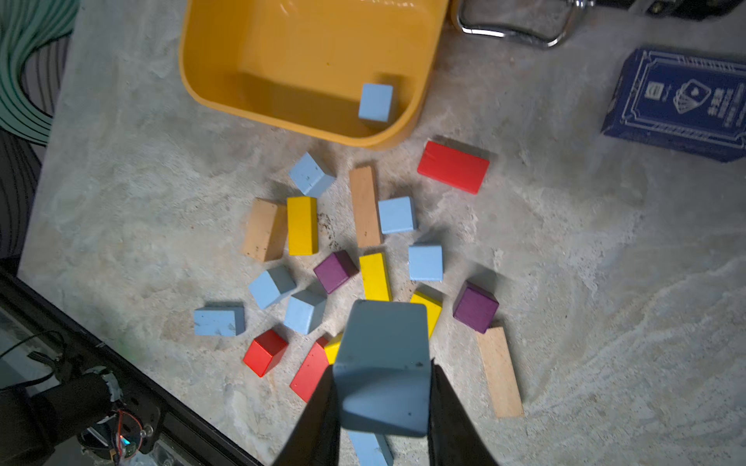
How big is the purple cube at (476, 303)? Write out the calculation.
Physical span ≈ 3.2 cm
Endpoints: (466, 324), (484, 289)
Apparent span = √((484 - 466)² + (324 - 289)²) = 39 px
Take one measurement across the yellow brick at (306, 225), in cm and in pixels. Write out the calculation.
Physical span ≈ 3.2 cm
Endpoints: (288, 226), (317, 225)
Apparent span = √((317 - 288)² + (226 - 225)²) = 29 px
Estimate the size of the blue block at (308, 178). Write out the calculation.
Physical span ≈ 3.4 cm
Endpoints: (299, 188), (323, 163)
Apparent span = √((323 - 299)² + (188 - 163)²) = 35 px
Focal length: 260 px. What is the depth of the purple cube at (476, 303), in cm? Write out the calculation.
Distance = focal length × physical span / apparent span = 260 × 3.2 / 39 = 21.3 cm
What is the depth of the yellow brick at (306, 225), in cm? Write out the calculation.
Distance = focal length × physical span / apparent span = 260 × 3.2 / 29 = 28.7 cm
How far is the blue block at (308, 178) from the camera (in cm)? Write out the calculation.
Distance = focal length × physical span / apparent span = 260 × 3.4 / 35 = 25.3 cm
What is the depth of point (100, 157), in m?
0.375
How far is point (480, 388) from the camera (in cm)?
25.4
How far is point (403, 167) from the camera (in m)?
0.269
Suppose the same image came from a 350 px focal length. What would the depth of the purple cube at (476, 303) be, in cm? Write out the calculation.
Distance = focal length × physical span / apparent span = 350 × 3.2 / 39 = 28.7 cm
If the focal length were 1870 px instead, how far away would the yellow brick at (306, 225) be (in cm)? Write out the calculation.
Distance = focal length × physical span / apparent span = 1870 × 3.2 / 29 = 206.3 cm
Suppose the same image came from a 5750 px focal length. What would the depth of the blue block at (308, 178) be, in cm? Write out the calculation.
Distance = focal length × physical span / apparent span = 5750 × 3.4 / 35 = 558.6 cm
